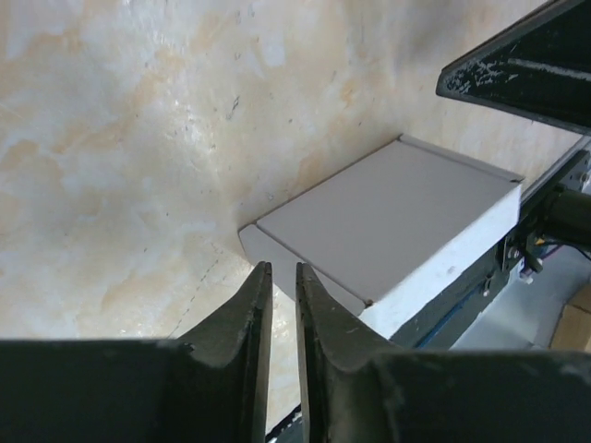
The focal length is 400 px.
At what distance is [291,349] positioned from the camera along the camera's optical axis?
10.70 inches

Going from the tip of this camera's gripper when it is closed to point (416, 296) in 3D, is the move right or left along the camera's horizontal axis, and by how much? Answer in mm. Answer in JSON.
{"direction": "right", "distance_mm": 58}

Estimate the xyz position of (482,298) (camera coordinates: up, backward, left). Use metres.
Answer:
(-0.087, -0.456, -0.211)

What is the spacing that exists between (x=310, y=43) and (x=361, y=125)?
0.06 meters

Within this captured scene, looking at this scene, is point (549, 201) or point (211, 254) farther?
point (549, 201)

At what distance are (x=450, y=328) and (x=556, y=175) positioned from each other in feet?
0.73

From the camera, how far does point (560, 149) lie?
46.6 centimetres

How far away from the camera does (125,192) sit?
160 mm

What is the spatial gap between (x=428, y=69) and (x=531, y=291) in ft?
1.50

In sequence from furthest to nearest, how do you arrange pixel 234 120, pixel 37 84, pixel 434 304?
pixel 434 304, pixel 234 120, pixel 37 84

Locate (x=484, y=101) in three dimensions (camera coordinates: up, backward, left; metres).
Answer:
(0.063, -0.210, -0.099)

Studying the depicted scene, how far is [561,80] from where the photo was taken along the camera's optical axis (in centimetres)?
18.9

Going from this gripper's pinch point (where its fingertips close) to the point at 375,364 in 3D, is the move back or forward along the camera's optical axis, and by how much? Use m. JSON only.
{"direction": "back", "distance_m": 0.113}

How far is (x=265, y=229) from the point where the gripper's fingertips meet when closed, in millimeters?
57

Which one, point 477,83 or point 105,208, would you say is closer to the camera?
point 105,208

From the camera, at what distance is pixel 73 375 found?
1.24 inches

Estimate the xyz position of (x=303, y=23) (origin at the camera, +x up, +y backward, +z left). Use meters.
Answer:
(0.092, -0.186, -0.003)

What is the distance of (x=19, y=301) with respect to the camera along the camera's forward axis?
14.8cm

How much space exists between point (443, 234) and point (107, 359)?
172mm

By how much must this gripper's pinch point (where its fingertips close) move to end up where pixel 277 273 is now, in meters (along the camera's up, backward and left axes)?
(-0.006, -0.044, 0.004)

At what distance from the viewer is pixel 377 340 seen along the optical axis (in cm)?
8.1

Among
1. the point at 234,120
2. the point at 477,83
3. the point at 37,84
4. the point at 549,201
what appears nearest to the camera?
the point at 37,84

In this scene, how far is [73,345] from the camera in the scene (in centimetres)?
3.3

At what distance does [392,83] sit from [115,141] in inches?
6.47

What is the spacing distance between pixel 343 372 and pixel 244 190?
16.3 centimetres

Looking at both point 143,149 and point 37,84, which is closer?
point 37,84

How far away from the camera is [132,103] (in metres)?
0.15
